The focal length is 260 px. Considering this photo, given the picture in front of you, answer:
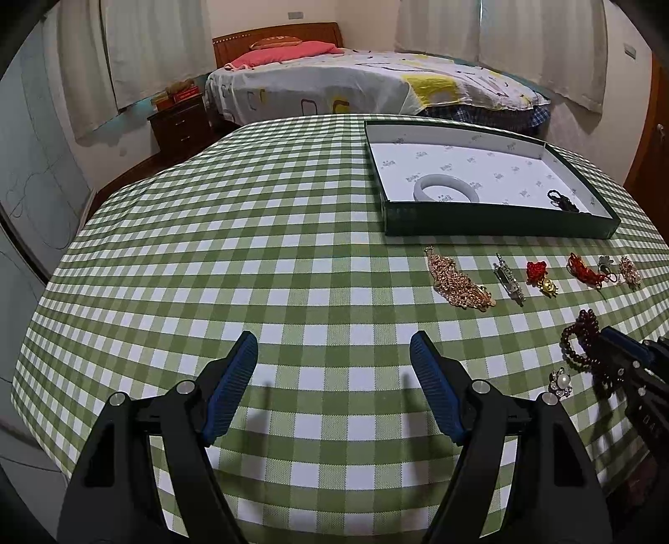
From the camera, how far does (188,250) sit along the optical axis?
0.221 metres

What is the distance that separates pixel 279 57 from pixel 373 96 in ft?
5.148

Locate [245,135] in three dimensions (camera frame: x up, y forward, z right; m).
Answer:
(0.282, 0.467, -0.188)

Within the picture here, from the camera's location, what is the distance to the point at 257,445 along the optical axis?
114 millimetres

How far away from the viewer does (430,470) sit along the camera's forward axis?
0.099m

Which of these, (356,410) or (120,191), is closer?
(356,410)

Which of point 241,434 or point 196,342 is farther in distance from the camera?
point 196,342

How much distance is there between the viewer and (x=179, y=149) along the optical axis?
1639 mm

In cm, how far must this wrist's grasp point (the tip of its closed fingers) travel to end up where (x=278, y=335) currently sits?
4.7

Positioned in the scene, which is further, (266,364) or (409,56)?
(409,56)

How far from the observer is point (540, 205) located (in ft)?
0.768

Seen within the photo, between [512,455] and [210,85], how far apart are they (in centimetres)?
243.9

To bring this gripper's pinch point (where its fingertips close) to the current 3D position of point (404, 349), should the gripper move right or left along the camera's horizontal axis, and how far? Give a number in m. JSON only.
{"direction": "right", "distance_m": 0.042}

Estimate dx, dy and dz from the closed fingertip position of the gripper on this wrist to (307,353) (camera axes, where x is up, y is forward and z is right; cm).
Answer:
(-1.6, 2.1, -1.7)

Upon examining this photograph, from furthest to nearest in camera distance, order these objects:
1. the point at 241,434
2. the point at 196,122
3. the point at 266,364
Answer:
the point at 196,122 > the point at 266,364 > the point at 241,434

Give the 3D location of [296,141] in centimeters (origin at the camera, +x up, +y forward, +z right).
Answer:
(20.2, 36.8, -6.1)

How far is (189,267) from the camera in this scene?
0.678 feet

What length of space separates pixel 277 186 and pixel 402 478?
0.951 ft

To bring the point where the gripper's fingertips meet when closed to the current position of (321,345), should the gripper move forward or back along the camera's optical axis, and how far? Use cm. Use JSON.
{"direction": "forward", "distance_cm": 2.4}

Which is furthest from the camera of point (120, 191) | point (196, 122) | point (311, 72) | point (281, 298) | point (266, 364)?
point (196, 122)

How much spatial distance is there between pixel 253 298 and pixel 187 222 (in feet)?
0.484

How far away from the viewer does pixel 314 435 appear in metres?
0.118

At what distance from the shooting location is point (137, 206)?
0.294 metres

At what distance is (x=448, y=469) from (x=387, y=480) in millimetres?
34

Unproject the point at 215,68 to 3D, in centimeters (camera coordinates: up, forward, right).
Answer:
(172.7, 153.0, -102.1)

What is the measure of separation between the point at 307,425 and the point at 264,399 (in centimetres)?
3.0

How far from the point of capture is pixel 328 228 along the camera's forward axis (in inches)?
8.84
